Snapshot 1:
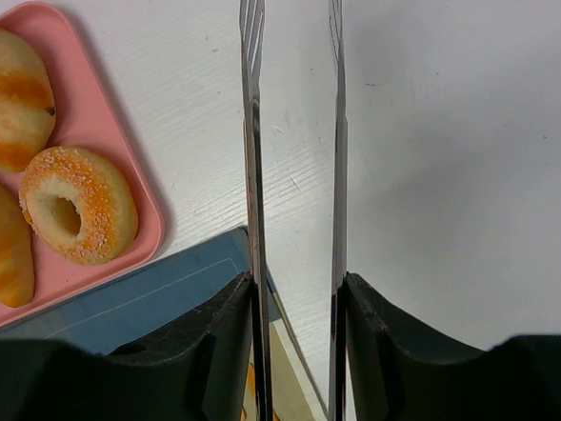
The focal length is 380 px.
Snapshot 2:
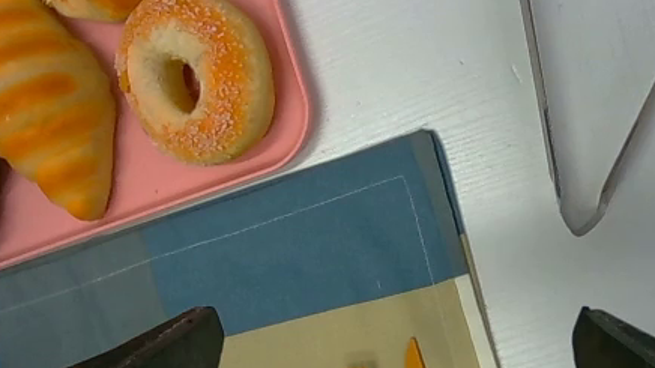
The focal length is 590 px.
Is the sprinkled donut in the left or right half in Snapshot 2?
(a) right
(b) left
(b)
